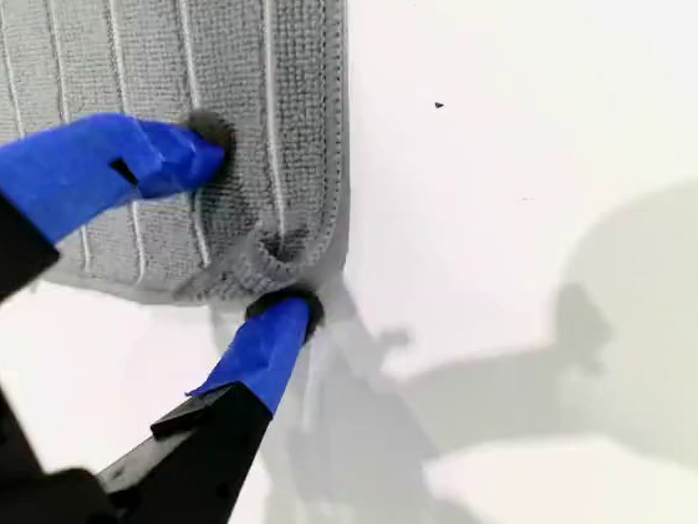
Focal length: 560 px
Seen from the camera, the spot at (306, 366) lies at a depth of 16.1 centimeters.
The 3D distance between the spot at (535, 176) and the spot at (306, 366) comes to 8.2 centimeters.
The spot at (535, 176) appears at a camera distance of 11.8 centimeters.
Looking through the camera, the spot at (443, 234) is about 13.1 centimeters away.
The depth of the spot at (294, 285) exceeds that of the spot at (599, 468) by 2.8 centimeters.
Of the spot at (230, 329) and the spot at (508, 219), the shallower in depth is the spot at (508, 219).
